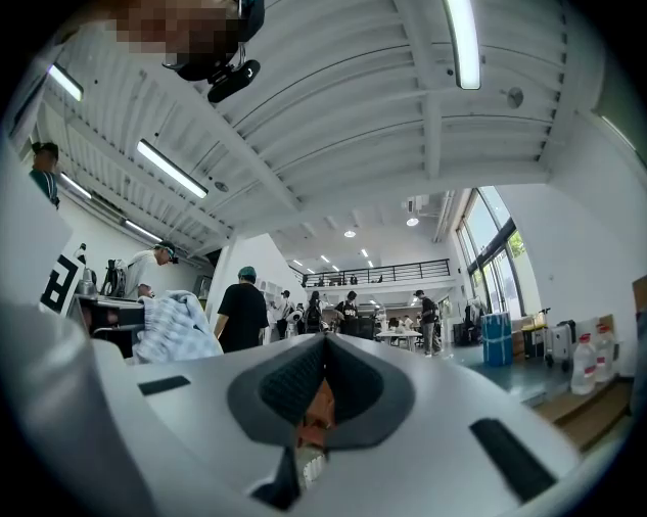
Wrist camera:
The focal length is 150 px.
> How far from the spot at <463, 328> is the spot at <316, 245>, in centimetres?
740 cm.
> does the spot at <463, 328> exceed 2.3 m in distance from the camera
Yes.
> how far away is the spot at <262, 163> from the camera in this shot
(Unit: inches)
67 in.
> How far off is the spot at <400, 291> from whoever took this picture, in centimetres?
651 cm.
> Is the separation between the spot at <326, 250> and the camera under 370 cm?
No.
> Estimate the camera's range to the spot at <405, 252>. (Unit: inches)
271 in.
